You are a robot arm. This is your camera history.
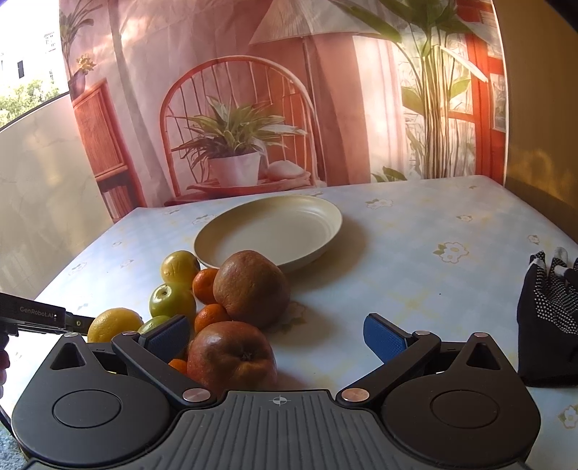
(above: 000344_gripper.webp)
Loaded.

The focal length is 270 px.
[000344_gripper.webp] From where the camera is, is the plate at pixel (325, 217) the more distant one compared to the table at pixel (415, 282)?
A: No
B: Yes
B
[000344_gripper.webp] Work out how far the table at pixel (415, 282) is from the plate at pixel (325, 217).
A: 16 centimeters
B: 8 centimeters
A
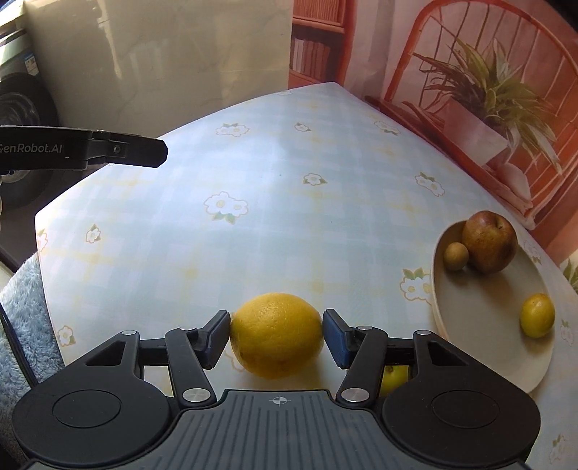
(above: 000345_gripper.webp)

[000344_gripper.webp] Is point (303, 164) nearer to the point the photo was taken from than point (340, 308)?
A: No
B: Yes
A
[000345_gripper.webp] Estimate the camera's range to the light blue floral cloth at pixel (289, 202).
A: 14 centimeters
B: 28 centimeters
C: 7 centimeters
B
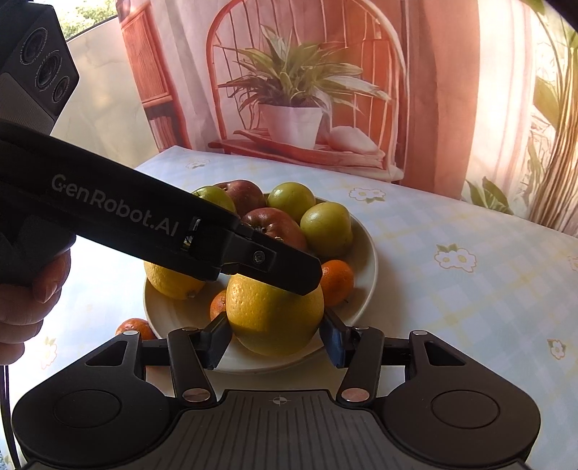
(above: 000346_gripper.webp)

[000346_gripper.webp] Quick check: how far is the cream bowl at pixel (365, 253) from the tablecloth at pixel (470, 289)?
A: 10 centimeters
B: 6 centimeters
A
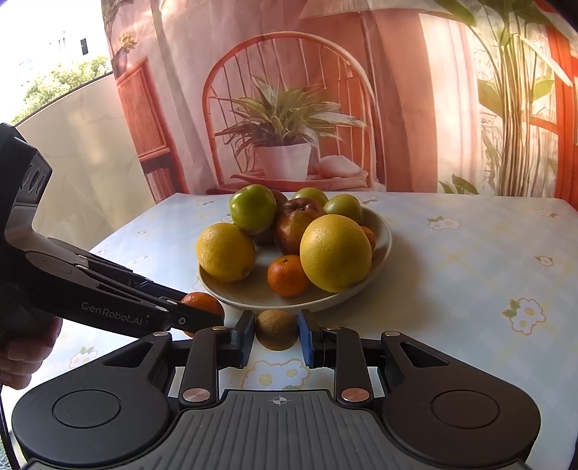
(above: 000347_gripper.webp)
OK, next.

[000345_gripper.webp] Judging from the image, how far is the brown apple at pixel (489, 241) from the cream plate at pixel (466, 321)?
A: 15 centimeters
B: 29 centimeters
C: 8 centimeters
C
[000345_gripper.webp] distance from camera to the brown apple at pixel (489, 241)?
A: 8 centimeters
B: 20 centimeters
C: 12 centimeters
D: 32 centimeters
B
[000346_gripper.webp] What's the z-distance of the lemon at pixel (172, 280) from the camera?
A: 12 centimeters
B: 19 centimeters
B
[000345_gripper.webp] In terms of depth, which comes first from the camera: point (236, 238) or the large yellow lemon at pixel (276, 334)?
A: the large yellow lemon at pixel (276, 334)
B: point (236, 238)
A
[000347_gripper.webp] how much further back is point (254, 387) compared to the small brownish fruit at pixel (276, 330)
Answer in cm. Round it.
4 centimeters
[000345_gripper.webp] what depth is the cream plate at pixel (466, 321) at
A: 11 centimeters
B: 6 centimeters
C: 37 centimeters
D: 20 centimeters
D
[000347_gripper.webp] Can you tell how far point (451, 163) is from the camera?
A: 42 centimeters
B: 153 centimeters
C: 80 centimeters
A
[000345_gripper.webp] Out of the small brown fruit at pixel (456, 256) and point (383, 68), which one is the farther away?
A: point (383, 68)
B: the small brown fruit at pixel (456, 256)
A
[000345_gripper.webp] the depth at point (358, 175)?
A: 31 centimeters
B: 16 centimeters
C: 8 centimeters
A
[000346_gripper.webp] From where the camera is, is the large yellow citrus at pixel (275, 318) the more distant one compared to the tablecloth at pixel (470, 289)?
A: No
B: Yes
A
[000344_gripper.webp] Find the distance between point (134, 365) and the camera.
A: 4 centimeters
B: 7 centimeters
B
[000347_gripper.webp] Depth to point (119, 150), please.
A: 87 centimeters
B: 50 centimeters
A
